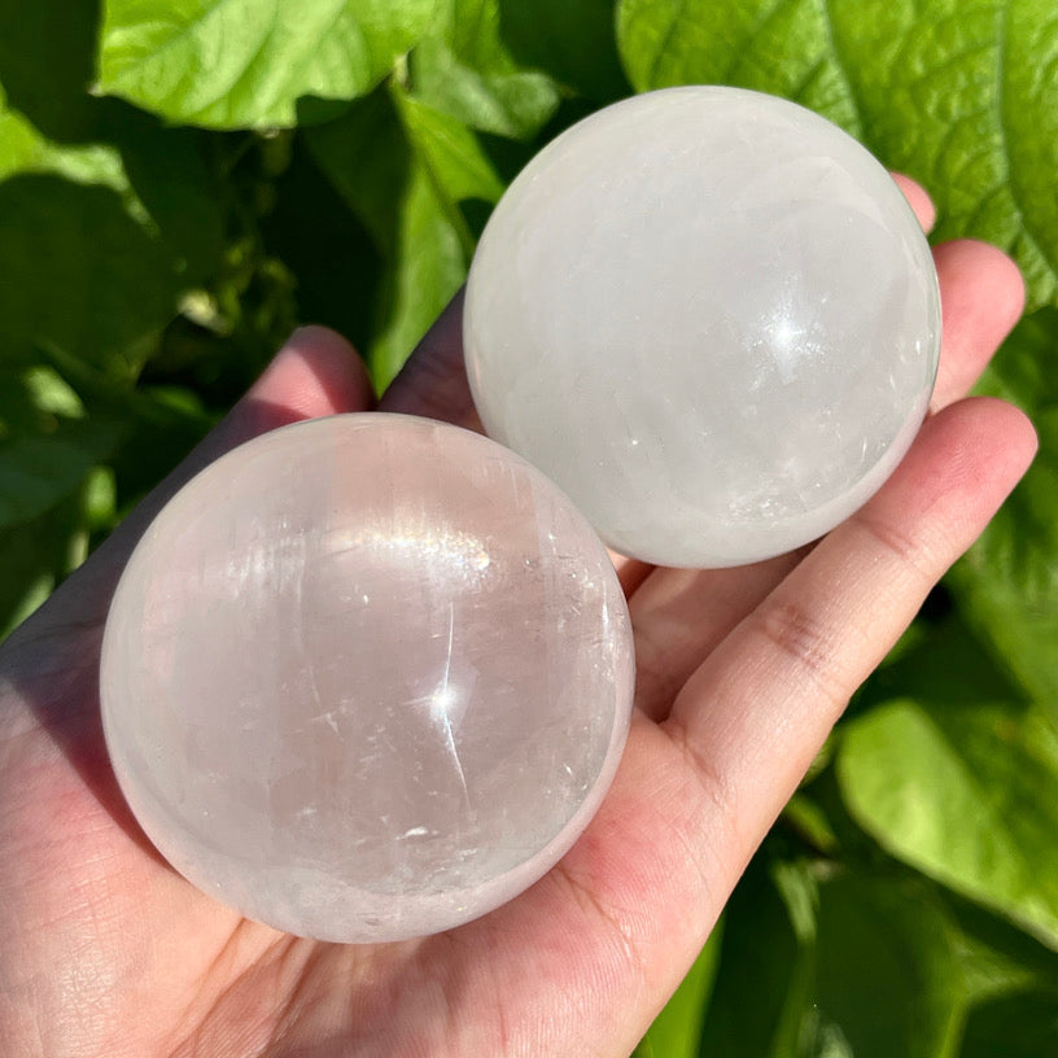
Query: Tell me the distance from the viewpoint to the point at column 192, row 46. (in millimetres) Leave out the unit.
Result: 258
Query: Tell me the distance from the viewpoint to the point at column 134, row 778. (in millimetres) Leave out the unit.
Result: 223
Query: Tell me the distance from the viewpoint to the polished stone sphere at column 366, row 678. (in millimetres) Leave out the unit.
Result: 215
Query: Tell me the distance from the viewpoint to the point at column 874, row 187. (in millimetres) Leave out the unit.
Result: 241
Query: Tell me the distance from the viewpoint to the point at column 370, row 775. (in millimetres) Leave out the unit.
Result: 215
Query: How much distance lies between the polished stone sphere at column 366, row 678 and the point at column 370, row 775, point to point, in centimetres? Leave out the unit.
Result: 1.2
